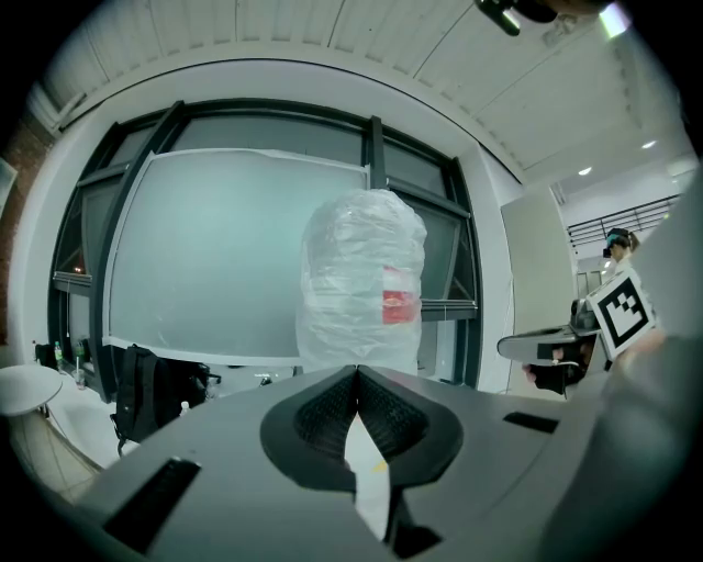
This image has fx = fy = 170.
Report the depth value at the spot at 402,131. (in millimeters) around 1129mm
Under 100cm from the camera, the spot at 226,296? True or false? true
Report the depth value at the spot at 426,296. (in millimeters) around 1181mm
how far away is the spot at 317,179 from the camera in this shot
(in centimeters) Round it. around 89cm
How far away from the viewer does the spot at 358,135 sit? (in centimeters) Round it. around 113cm
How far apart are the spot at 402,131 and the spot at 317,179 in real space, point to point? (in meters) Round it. around 0.99m
